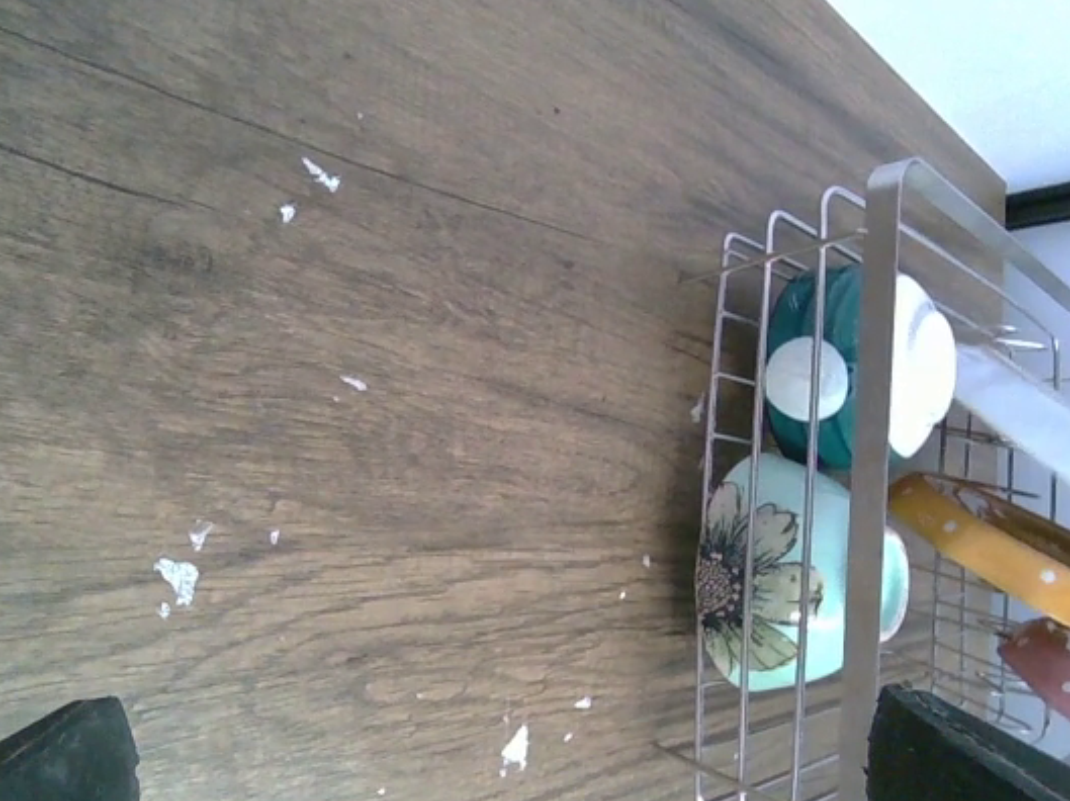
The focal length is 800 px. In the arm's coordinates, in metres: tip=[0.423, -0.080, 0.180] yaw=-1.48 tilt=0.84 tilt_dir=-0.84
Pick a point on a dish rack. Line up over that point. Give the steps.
Dish rack: pixel (777, 751)
Going straight down, the gripper lands at: (96, 593)
Offset right in the image: about 0.379 m
Offset up in the image: about -0.135 m
Image right, in the arm's axes = (cos(yaw), sin(yaw)) = (cos(-1.48), sin(-1.48)) = (0.091, -0.996)
Image up, in the arm's axes = (-sin(yaw), cos(yaw)) = (0.996, 0.091)
Move = offset right * image right + offset up * image up = 0.379 * (0.091, -0.996) + (-0.135) * (0.996, 0.091) = (-0.100, -0.390) m
Goal = tip + move = (0.423, -0.080) + (-0.100, -0.390) = (0.323, -0.470) m
Length of the move = sqrt((-0.100)^2 + (-0.390)^2) = 0.403 m
Already lined up (within 0.02 m)? 0.403 >= 0.02, so no
